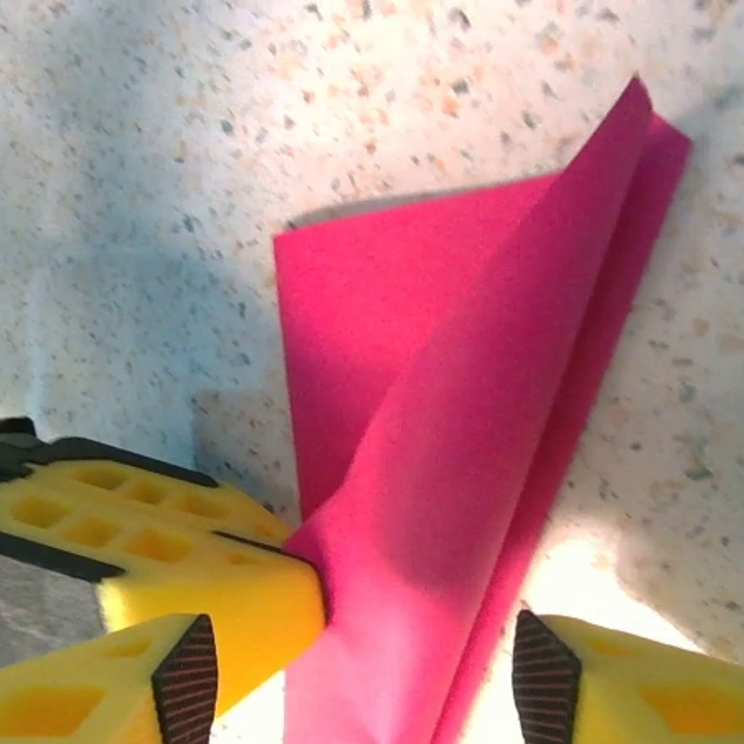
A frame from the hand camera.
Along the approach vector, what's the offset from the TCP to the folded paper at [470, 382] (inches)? Roughly 0.8 inches.
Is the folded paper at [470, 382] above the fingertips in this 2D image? Yes.
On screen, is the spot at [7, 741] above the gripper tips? No.
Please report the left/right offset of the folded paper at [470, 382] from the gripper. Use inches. Right 0.6 inches.
